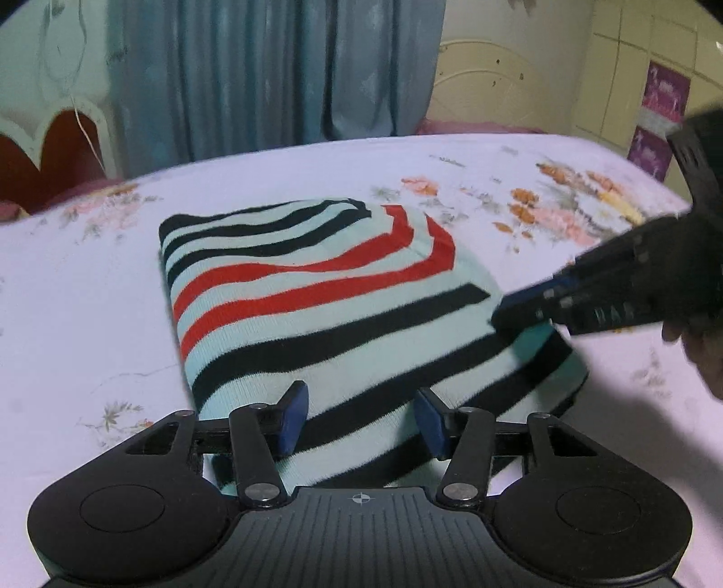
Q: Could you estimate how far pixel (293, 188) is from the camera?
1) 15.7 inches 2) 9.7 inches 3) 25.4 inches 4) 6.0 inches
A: 1
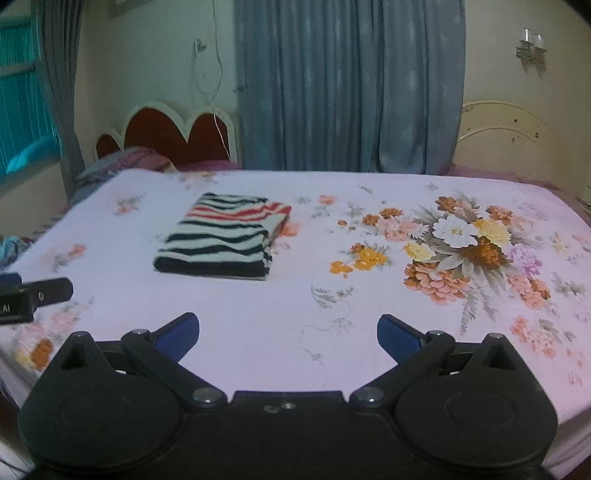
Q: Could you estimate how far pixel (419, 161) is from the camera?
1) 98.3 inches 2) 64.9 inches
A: 2
